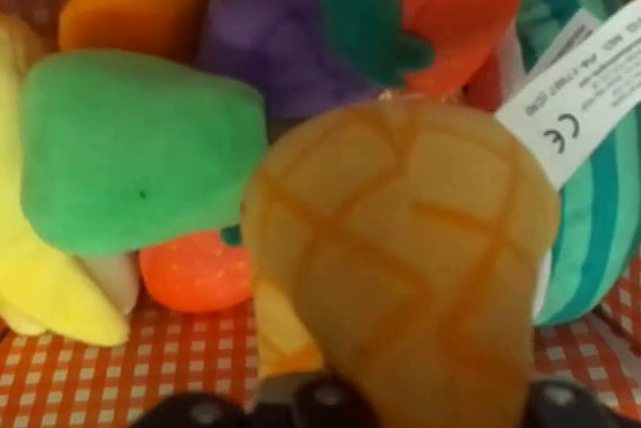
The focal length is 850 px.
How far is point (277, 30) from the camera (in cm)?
25.2
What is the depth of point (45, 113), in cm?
23.2
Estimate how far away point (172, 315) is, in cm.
34.3
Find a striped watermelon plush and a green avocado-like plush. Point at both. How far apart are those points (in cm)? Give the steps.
Striped watermelon plush: pixel (606, 194), depth ≈ 23.4 cm
Green avocado-like plush: pixel (141, 128), depth ≈ 23.3 cm
Gap across the image ≈ 13.0 cm
Depth gap = 23.4 - 23.3 = 0.1 cm
Straight-line distance = √(gap across the image² + depth gap²) = √(13.0² + 0.1²) = 13.0 cm
